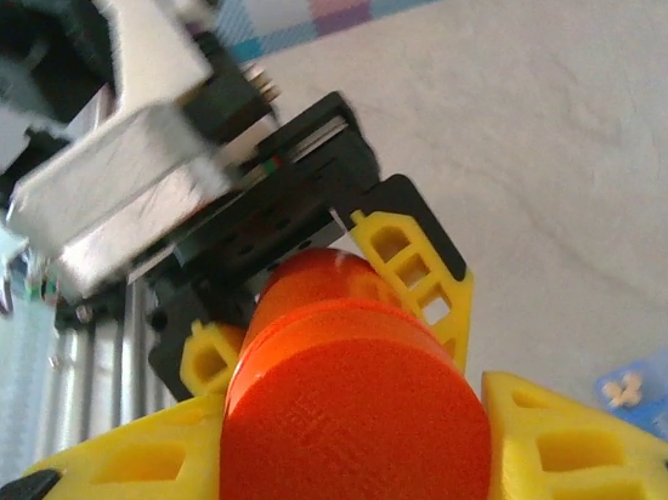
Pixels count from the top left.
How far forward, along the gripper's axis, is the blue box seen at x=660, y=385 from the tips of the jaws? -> The blue box seen at x=660, y=385 is 18.6 centimetres ahead.
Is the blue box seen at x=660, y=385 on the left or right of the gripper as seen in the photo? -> Going by the photo, right.
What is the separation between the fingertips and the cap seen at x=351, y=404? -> I estimate 2.6 centimetres.
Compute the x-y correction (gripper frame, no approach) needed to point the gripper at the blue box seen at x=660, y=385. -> Move 23.4 centimetres to the right and 17.0 centimetres down.
